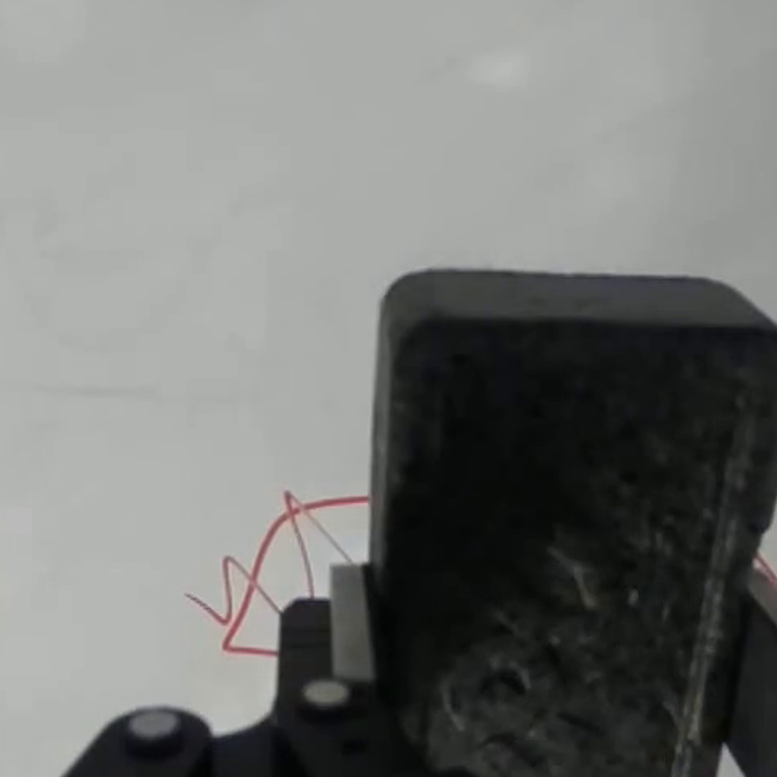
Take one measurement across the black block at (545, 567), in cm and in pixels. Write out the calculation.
Real span ≈ 4.9 cm
Edges: (370, 552), (744, 586)
Span in the image = √((744 - 370)² + (586 - 552)²) = 376 px
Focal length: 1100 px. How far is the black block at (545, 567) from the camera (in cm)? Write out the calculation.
Distance from the camera = focal length · real span / span in the image = 1100 · 4.9 / 376 = 14.3 cm
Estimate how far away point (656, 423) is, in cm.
13.8
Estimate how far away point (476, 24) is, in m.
0.324
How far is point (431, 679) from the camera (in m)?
0.150
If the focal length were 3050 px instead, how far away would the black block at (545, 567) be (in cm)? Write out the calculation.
Distance from the camera = focal length · real span / span in the image = 3050 · 4.9 / 376 = 39.7 cm
